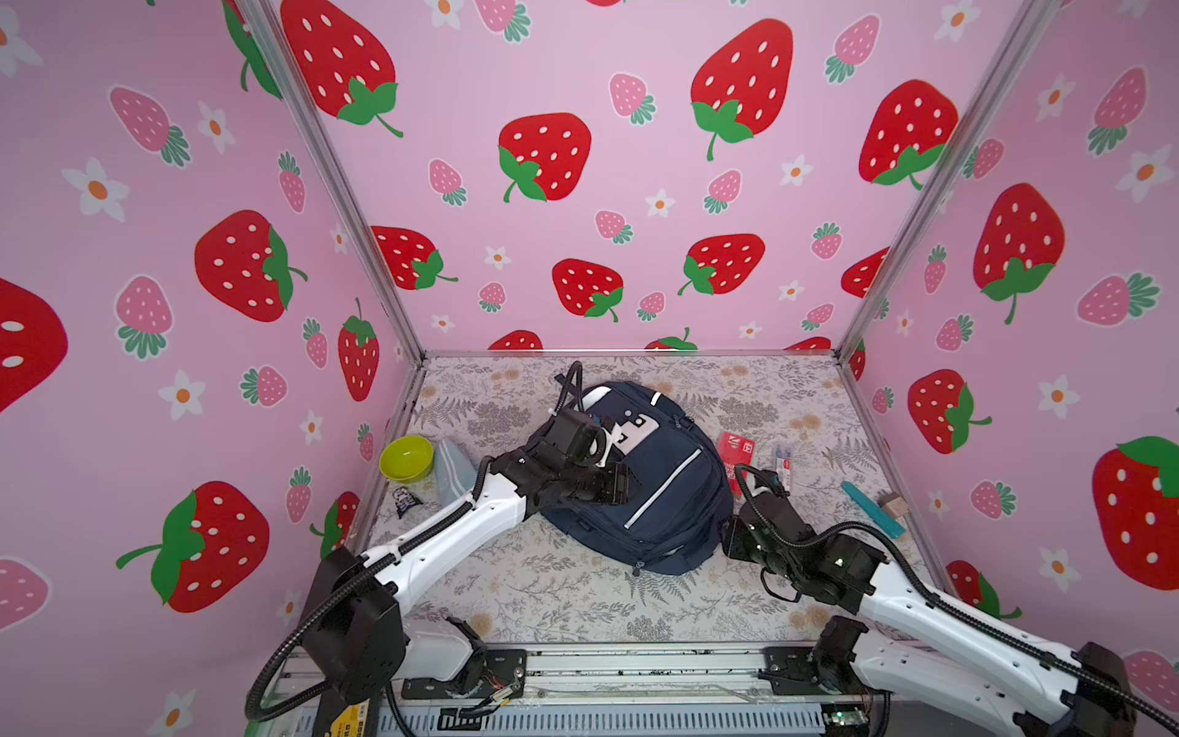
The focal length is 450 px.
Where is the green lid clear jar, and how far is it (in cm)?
(417, 457), 99.5 cm
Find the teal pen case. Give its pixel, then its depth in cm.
(858, 495), 96.9 cm
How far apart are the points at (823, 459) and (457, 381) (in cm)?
92.4
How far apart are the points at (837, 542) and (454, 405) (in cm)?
90.1
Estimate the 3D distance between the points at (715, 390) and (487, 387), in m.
0.595
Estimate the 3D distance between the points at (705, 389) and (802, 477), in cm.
31.5
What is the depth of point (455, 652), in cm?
62.1
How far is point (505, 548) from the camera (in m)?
0.898
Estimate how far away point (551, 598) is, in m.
0.839
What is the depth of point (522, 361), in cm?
123.2
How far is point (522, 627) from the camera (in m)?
0.807
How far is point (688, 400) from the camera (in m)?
1.142
